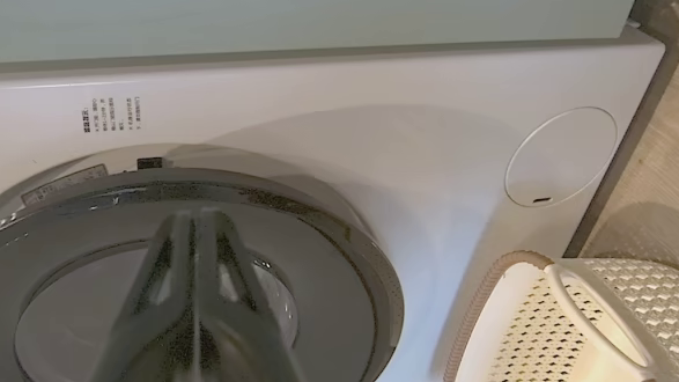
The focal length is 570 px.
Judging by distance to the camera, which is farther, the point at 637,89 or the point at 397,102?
the point at 637,89

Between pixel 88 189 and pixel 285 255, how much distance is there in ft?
0.576

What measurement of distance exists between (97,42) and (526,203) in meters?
0.428

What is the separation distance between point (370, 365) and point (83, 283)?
0.309m

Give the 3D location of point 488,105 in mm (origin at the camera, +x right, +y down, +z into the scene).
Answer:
(120, -71, 508)

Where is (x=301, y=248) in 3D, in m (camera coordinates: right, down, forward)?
(-0.033, 0.048, 0.481)

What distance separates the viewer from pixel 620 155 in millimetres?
615

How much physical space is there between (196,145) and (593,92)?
34.2cm

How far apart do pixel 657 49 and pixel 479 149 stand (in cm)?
16.5

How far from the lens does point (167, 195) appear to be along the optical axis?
400 mm

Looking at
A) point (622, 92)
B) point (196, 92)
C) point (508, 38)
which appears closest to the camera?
point (196, 92)

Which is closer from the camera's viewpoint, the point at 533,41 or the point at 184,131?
the point at 184,131

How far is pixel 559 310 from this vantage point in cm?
64.7

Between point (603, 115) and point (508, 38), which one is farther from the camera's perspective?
point (603, 115)

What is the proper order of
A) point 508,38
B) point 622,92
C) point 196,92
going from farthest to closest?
1. point 622,92
2. point 508,38
3. point 196,92

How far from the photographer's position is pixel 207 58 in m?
0.406

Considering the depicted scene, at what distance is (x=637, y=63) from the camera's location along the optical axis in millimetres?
536

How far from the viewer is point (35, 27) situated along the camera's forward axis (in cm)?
34.0

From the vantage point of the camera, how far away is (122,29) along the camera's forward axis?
1.188 feet

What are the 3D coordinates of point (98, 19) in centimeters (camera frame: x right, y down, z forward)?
(-15.9, -11.5, 35.2)

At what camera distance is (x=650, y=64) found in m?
0.542

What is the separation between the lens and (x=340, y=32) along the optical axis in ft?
1.379

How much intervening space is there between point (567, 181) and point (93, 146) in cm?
44.0
